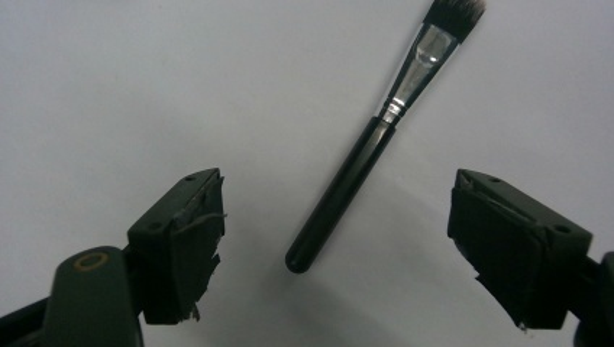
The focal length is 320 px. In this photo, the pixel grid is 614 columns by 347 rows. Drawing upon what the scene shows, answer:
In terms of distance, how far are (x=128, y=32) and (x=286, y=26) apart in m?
0.074

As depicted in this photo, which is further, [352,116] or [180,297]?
[352,116]

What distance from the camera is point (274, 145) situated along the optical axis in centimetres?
14.3

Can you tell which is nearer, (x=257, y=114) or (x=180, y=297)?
(x=180, y=297)

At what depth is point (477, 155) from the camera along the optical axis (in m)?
0.138

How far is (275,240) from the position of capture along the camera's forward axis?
0.470ft

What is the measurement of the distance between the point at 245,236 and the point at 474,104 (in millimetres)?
118

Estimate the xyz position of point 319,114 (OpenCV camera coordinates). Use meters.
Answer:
(0.006, -0.026, 0.142)

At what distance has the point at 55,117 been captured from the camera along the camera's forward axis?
148mm

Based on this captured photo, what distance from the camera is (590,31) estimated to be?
0.443 ft

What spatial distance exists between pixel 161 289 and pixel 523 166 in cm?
14.7

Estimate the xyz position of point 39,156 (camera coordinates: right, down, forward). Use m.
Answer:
(-0.127, -0.008, 0.149)

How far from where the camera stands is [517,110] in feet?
0.449

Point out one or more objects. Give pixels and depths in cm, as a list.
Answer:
- brush (377, 148): 13.2 cm

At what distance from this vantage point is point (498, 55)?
5.40 inches

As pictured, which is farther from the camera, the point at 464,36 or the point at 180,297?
the point at 464,36

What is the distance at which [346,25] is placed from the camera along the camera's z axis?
0.141 metres

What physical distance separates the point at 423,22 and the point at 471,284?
0.384ft
